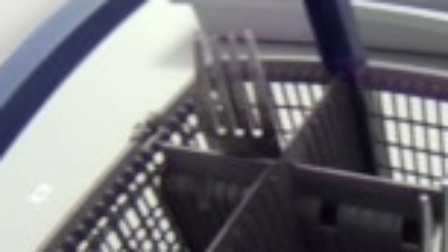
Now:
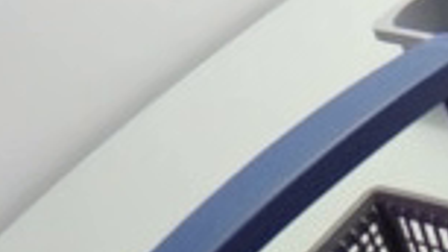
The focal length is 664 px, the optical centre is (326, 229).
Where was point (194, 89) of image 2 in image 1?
hidden
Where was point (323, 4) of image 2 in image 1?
out of view
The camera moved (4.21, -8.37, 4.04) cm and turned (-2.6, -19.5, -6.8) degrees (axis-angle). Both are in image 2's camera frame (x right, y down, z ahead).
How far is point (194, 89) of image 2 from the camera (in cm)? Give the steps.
In image 1: hidden, so can't triangulate
Depth ~ 67.6 cm
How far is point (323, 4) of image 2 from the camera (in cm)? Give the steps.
In image 1: out of view, so can't triangulate
Depth ~ 71.7 cm
